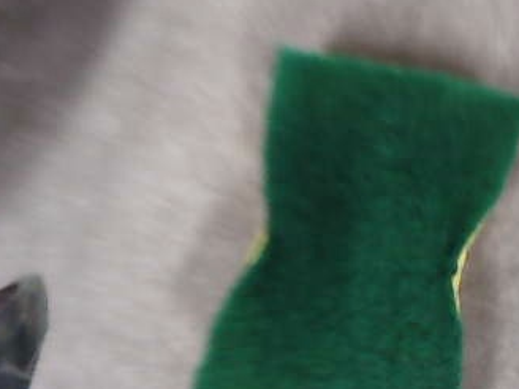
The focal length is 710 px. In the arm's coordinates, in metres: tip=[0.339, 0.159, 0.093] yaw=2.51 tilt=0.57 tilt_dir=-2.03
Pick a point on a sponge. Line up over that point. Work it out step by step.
Sponge: at (333, 356)
Where the gripper would land: (315, 293)
Gap right in the picture ≈ 0.004 m
Gap up in the picture ≈ -0.016 m
Picture right, in the arm's axes = (cos(yaw), sin(yaw)) = (cos(2.51), sin(2.51)) = (-0.807, 0.590)
Picture up, in the arm's axes = (-sin(yaw), cos(yaw)) = (-0.590, -0.807)
Move = gap right × picture right + gap up × picture up = 0.004 × (-0.807, 0.590) + (-0.016) × (-0.590, -0.807) = (0.006, 0.015) m
New position = tip + move = (0.339, 0.159) + (0.006, 0.015) = (0.345, 0.174) m
Distance to move = √(0.006² + 0.015²) = 0.016 m
Lined up to begin with (within 0.02 m)? 0.016 < 0.02, so yes
